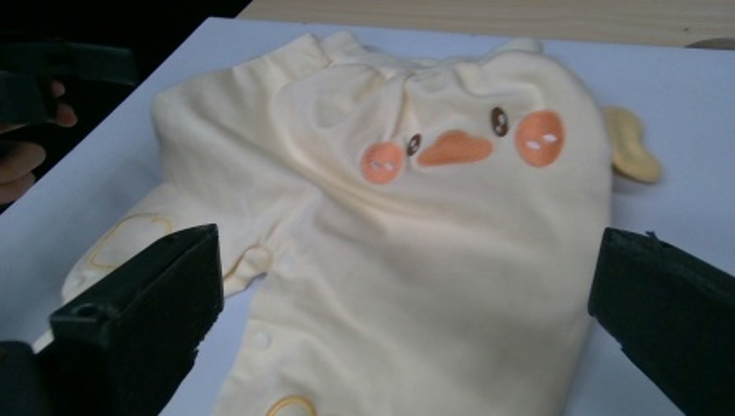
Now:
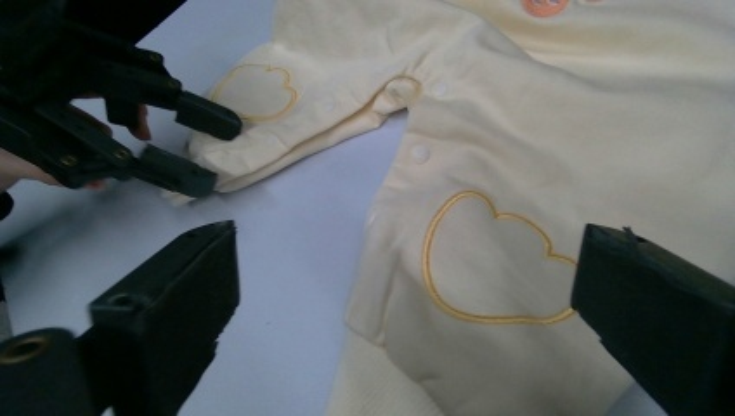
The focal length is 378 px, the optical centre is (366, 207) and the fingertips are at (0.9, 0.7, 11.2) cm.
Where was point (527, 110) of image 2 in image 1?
[353, 297]
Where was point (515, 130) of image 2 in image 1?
[346, 315]
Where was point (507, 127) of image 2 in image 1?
[339, 311]
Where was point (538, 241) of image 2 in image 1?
out of view
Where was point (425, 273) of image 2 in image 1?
out of view
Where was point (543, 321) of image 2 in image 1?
out of view
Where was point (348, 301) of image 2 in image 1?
out of view
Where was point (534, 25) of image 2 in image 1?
[373, 190]
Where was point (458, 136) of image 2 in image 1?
[294, 323]
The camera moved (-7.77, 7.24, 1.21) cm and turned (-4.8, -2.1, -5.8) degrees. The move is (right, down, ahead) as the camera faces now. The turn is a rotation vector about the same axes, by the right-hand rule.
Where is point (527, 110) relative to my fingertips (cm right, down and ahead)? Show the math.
In image 1: (353, 297)
Lens distortion: small
Corrected for the turn = (353, 297) rotated by (4.8, 2.1, 5.8) degrees = (360, 263)
Shift in x = 360 - 527 = -167 px
Pixels from centre = 360 - 366 = -6 px
Depth = (focal length × move right - pixels from centre × move ahead) / shift = (378 × (-7.77) - (-6) × 1.21) / (-167) = (-2937.06 - (-7.26)) / (-167) = -2929.8 / (-167) = 17.5 cm
Right of the camera = (x - centre x) × depth / focal length = (527 - 366) × 17.5 / 378 = 7.5 cm
Down from the camera = (y - centre y) × depth / focal length = (110 - 207) × 17.5 / 378 = -4.5 cm
From the fingertips = (right, down, depth) - fingertips = (7.5, -4.5, 17.5) - (0.9, 0.7, 11.2) = (6.6, -5.2, 6.3) cm
Between the fingers? no
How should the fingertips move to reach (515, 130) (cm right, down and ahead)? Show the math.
In image 1: (346, 315)
Lens distortion: small
Corrected for the turn = (346, 315) rotated by (4.8, 2.1, 5.8) degrees = (351, 280)
Shift in x = 351 - 515 = -164 px
Pixels from centre = 351 - 366 = -15 px
Depth = (focal length × move right - pixels from centre × move ahead) / shift = (378 × (-7.77) - (-15) × 1.21) / (-164) = (-2937.06 - (-18.15)) / (-164) = -2918.91 / (-164) = 17.8 cm
Right of the camera = (x - centre x) × depth / focal length = (515 - 366) × 17.8 / 378 = 7.0 cm
Down from the camera = (y - centre y) × depth / focal length = (130 - 207) × 17.8 / 378 = -3.6 cm
From the fingertips = (right, down, depth) - fingertips = (7.0, -3.6, 17.8) - (0.9, 0.7, 11.2) = (6.1, -4.3, 6.6) cm
Between the fingers? no
